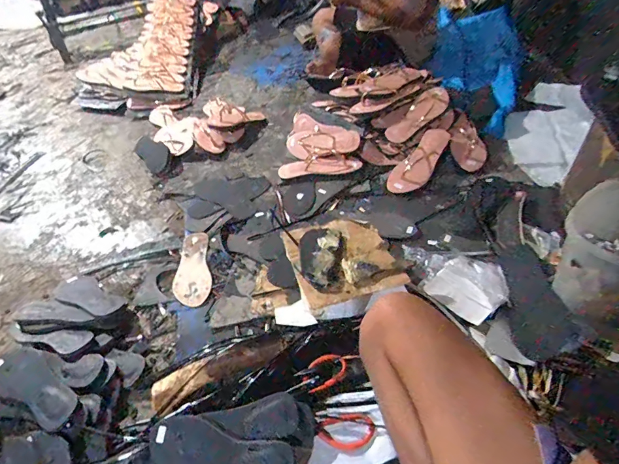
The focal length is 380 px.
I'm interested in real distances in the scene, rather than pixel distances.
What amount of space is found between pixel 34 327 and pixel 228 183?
0.634 m

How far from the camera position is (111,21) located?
6.834 feet

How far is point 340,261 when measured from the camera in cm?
77.8

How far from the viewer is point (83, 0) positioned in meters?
1.997

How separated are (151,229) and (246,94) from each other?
2.635ft

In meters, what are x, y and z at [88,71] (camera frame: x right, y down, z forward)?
(-0.947, -0.686, 1.582)

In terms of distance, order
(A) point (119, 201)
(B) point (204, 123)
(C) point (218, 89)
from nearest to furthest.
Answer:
(A) point (119, 201), (B) point (204, 123), (C) point (218, 89)

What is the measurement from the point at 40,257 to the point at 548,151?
1.480 m

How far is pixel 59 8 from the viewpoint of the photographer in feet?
6.400

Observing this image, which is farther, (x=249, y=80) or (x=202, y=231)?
(x=249, y=80)

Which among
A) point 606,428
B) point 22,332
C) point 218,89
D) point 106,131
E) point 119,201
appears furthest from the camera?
point 218,89

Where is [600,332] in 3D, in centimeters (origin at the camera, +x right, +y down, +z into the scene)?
(50.2, 17.5, 68.1)

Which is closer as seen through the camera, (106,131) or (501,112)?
(501,112)

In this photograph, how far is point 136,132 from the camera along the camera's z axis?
56.23 inches

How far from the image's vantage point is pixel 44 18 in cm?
192.7

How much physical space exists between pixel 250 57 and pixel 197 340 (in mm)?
1476

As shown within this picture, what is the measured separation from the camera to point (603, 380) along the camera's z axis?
25.06 inches

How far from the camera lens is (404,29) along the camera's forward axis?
145.0cm

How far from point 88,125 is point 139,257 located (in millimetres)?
840

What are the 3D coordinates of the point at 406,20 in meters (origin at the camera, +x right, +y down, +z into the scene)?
(0.351, -0.772, 1.403)

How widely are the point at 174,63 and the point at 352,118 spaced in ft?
3.277

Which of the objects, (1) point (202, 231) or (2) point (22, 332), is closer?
(2) point (22, 332)

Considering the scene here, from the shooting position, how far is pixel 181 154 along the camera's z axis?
4.218 ft
